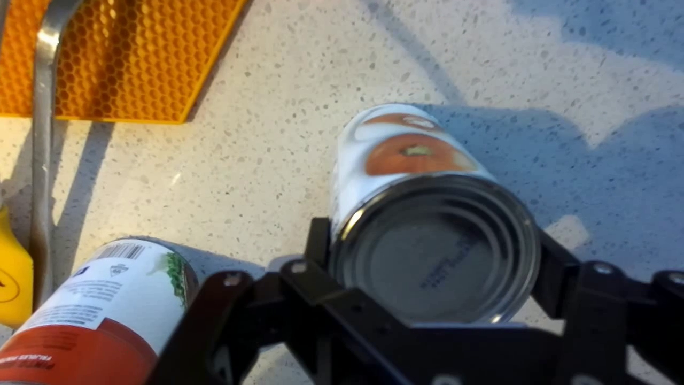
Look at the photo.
If I'm looking through this camera, how far away is the spot at pixel <333, 153>? [cm] Reply in plain English.
Answer: Estimated at 23.7 centimetres.
If I'm looking through this camera, how far away is the spot at pixel <147, 141>? [cm] Reply in plain English.
Answer: I'd say 22.7 centimetres.
I'd like the distance from the camera to the spot at pixel <111, 286>. [cm] Reply in plain English.
Answer: It's 20.7 centimetres away.
closer to camera: the spot at pixel <363, 24> or the spot at pixel <354, 308>? Reply in plain English.
Answer: The spot at pixel <354, 308> is closer.
how far the spot at pixel <111, 286> from the spot at pixel <91, 180>
[cm] Reply in plain English.
Answer: Looks like 6.9 centimetres.
Any idea how far the spot at pixel <147, 141> is from the spot at pixel <333, 153>? [cm] Reply in plain English.
Answer: Just about 10.8 centimetres.
distance from camera to the spot at pixel <91, 180>? [cm] Reply in plain English.
Answer: That's 23.5 centimetres.
